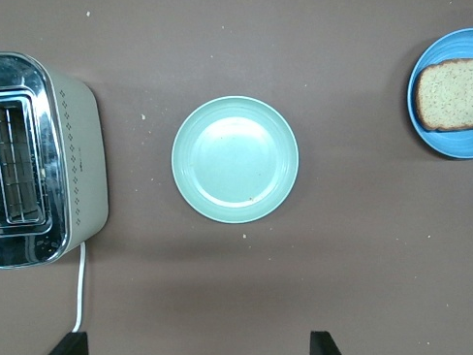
Which direction, right or left, would the toaster travel in this view if relocated farther from the gripper on the same side?
A. right B. left
B.
Is the statement 'the toaster is to the left of the gripper, as the camera sees it' true or false?
A. false B. true
B.
